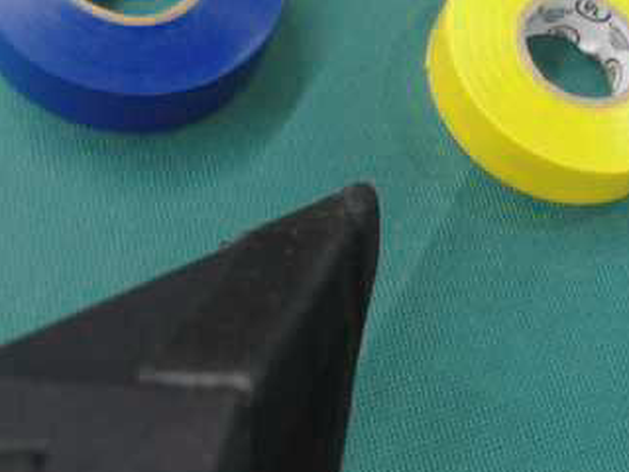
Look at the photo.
Let me know how far beyond point (270, 311) point (48, 248) sits along the viewing direction. Answer in centimetres. 18.8
Estimate how far from the lens point (451, 254) is. Answer in centimetres. 31.6
What distance is point (199, 156) from the camera at? Answer in centimetres. 31.3
depth from camera for point (362, 402)
Answer in centimetres. 29.4
Report the depth value at point (480, 227). Answer in centimetres. 32.1
